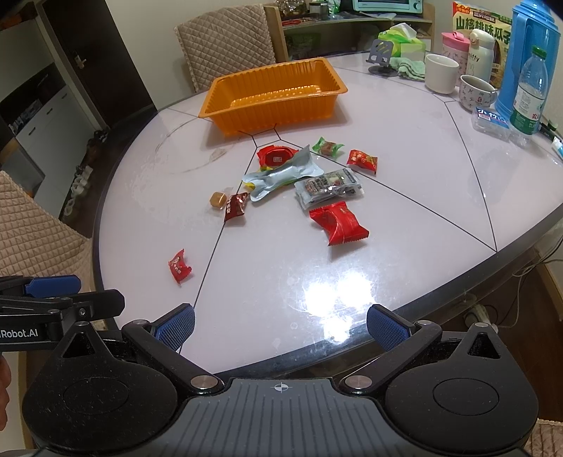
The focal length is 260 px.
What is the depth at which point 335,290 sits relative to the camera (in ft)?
0.943

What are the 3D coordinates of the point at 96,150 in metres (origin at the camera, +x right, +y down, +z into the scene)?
(-1.976, -0.990, 2.181)

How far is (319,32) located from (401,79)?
42.71 inches

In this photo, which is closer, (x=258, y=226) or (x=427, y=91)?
(x=258, y=226)

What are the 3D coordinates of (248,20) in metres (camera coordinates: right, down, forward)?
(-0.155, -1.061, 0.910)

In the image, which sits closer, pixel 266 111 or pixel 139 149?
pixel 266 111

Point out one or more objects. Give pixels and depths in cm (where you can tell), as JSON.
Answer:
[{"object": "blue thermos", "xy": [528, 60]}, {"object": "brown cube sweet", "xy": [217, 199], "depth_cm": 37.5}, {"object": "big red packet", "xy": [338, 223], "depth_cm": 29.1}, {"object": "clear packet", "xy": [327, 187]}, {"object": "tissue box", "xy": [401, 42], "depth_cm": 52.8}, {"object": "pale blue wrapper", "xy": [282, 172], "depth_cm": 36.7}]

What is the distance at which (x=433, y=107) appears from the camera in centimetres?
44.8

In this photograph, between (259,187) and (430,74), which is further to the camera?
(430,74)

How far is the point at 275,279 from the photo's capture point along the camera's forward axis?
1.013 ft

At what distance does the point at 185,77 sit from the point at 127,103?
6.112 ft

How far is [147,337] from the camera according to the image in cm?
7.6

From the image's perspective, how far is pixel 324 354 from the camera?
0.830ft

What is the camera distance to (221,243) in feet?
1.151

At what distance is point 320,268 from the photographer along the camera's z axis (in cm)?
30.6

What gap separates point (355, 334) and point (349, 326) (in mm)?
11

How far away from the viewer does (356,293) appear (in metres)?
0.281

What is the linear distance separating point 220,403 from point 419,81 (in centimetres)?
75.5
